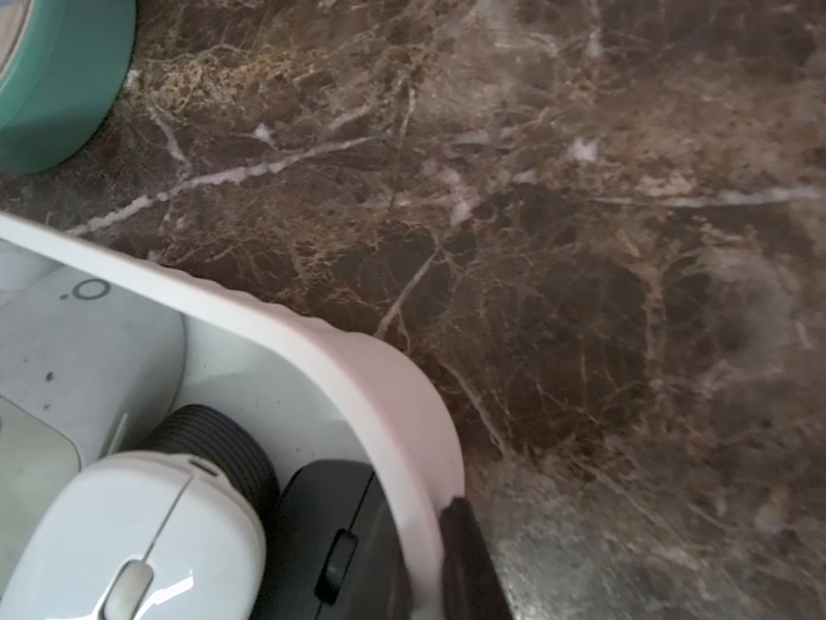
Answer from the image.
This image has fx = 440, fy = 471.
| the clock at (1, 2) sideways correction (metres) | left: 0.177 |
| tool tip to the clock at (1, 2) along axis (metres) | 0.149 |
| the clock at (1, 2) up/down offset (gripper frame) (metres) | up: 0.101 |
